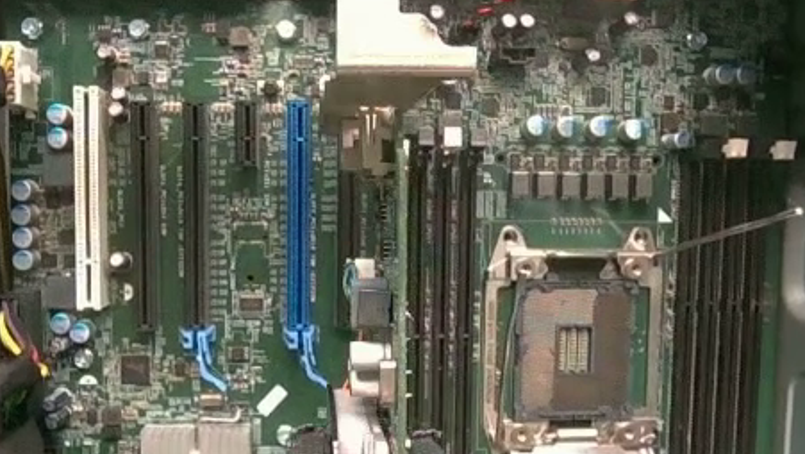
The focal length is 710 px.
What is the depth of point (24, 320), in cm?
26.4
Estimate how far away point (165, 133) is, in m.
0.281
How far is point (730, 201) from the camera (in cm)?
29.3
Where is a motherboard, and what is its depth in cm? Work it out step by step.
Position in the image: (216, 260)
Endpoints: (15, 260), (775, 260)
Size in the image = 775 − 15 = 760 px
Actual size ≈ 31.5 cm
Depth = focal length × actual size / size in the image = 710 × 31.5 / 760 = 29.4 cm
